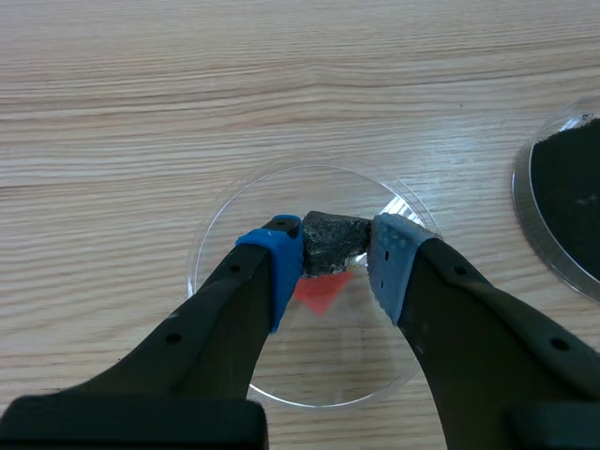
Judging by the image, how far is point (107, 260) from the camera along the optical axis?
14.4 centimetres

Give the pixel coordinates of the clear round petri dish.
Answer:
[282, 187]

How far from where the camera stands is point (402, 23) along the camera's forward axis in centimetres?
18.6

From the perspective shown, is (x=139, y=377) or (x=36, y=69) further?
(x=36, y=69)

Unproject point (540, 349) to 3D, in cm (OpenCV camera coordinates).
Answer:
(4.6, 2.3, 7.1)

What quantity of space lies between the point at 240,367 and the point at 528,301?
110 millimetres

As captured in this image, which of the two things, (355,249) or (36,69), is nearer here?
(355,249)

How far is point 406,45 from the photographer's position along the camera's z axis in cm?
18.1

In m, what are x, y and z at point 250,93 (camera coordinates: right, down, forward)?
(-0.024, -0.065, 0.171)

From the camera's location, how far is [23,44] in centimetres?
18.1

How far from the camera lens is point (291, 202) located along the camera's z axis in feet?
0.500

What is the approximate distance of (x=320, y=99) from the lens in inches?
6.68

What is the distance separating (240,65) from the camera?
177mm

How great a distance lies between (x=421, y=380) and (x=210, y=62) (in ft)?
0.548

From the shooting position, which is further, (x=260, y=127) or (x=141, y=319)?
(x=260, y=127)

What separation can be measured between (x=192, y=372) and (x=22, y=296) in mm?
111

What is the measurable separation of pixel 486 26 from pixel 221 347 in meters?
0.199

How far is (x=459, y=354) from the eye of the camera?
9.4cm
